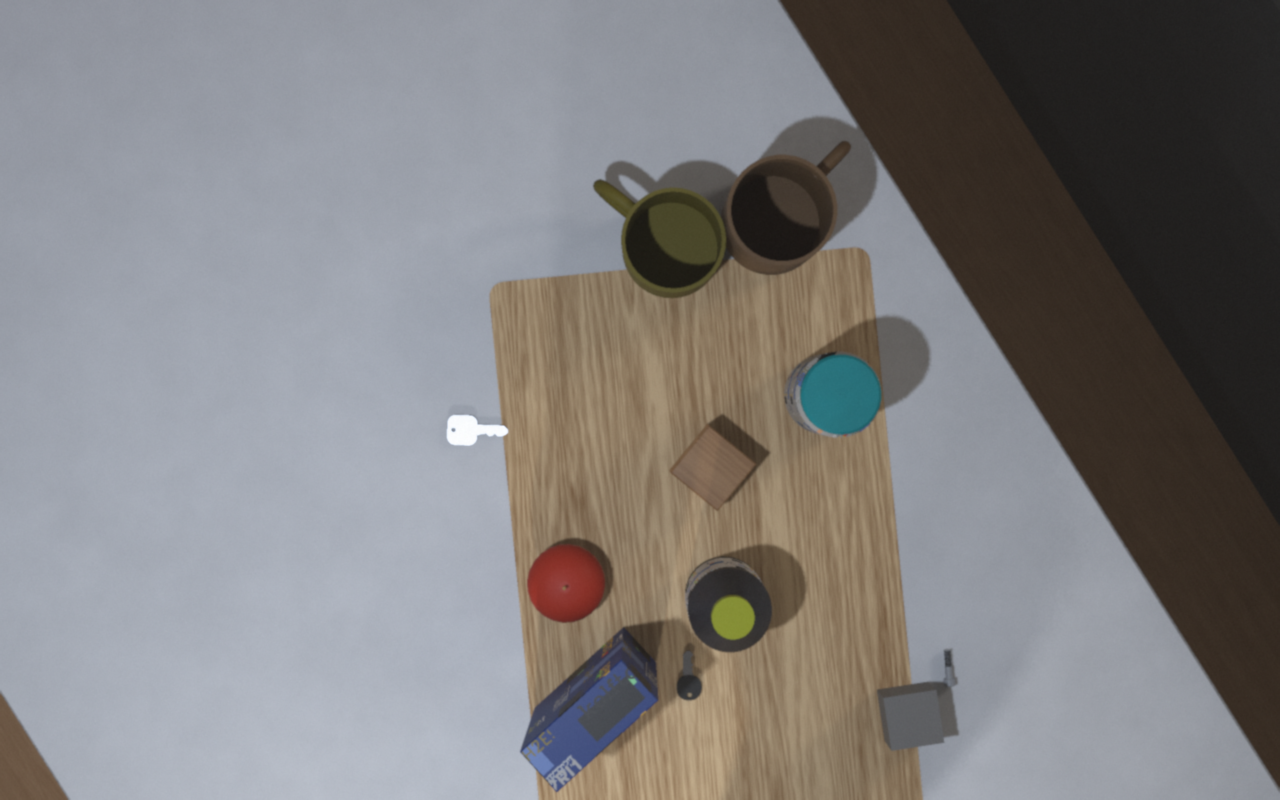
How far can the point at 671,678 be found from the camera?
4.787 feet

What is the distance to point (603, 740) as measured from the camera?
1.278 meters

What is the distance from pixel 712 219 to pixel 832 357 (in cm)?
16.0

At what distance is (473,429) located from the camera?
1.455 metres

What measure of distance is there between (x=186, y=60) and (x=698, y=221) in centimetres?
41.9

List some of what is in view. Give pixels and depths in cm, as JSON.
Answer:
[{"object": "bolt", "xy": [948, 670], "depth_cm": 145.2}, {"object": "bottle", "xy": [727, 604], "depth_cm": 131.0}]

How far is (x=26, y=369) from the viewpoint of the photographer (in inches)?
57.42

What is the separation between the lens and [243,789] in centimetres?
146.0

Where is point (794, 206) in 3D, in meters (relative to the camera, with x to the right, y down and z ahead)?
(0.120, -0.151, 1.453)

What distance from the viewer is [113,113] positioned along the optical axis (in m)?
1.458

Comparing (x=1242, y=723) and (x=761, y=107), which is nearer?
(x=761, y=107)

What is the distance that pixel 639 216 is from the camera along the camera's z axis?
145.3 cm

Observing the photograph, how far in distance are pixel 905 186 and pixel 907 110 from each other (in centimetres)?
8.5

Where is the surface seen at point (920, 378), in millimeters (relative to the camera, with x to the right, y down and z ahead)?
(219, -17, 1458)

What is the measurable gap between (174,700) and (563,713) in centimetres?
36.1

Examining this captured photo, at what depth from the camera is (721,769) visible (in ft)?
4.788
